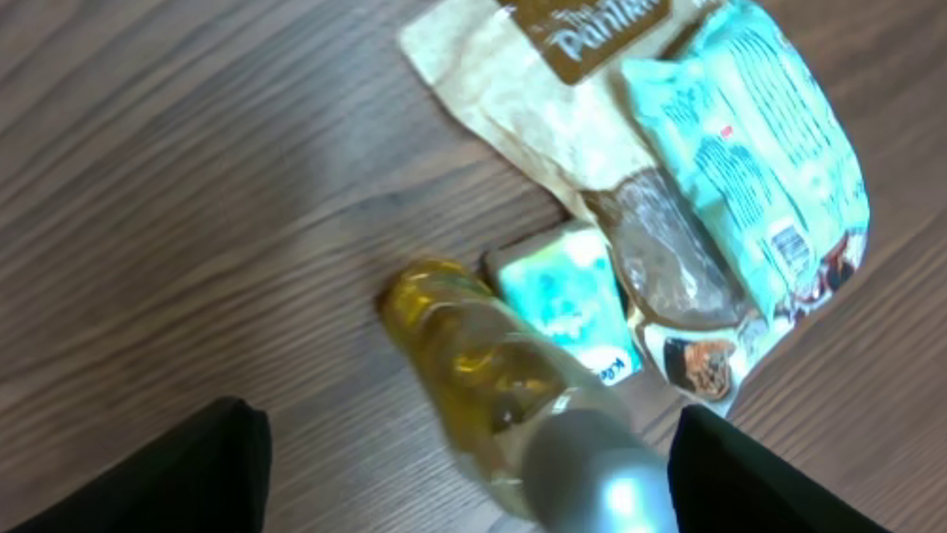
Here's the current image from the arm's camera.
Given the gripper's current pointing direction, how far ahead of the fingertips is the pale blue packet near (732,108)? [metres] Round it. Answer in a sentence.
The forward distance from the fingertips along the tool axis to the pale blue packet near (732,108) is 0.17 metres.
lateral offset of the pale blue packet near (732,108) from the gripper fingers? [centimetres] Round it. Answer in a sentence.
The side offset from the fingertips to the pale blue packet near (732,108) works out to 11 centimetres right.
